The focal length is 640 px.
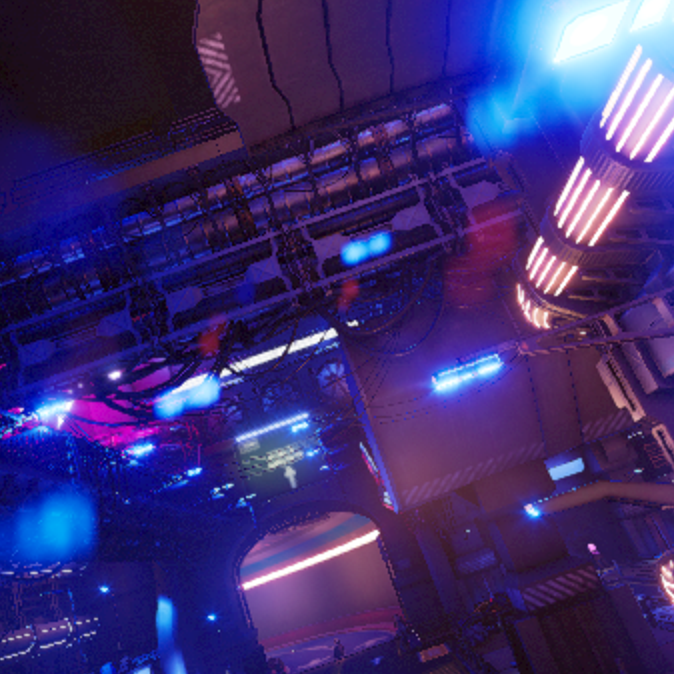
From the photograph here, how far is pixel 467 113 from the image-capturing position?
1145cm

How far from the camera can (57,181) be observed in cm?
7360

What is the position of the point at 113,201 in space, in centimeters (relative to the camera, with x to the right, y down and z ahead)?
(-709, -431, 1948)

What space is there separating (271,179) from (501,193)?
7326mm

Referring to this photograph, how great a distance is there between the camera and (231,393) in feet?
191

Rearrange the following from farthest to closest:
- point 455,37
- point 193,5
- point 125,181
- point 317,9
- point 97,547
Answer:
point 193,5 → point 97,547 → point 125,181 → point 455,37 → point 317,9

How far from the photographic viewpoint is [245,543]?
5431 centimetres

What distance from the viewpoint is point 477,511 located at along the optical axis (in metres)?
25.9

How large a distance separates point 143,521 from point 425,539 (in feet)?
79.6

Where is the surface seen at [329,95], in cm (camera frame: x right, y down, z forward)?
(-16, -379, 983)

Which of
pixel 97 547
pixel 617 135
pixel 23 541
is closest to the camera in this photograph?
pixel 617 135

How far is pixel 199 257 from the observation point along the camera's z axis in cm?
2115

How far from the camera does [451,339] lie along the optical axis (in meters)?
22.7

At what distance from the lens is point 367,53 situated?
9285mm

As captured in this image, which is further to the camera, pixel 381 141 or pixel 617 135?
pixel 381 141

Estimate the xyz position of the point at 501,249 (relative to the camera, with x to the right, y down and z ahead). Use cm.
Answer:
(516, -287, 2084)

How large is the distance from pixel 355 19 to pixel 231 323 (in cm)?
1300

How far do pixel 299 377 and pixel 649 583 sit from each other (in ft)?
102

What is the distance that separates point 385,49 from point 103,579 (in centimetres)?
5059

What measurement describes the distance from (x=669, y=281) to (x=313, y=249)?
15358mm

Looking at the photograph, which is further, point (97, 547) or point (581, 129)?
point (97, 547)

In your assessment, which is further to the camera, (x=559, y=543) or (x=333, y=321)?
(x=559, y=543)

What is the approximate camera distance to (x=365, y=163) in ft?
70.1
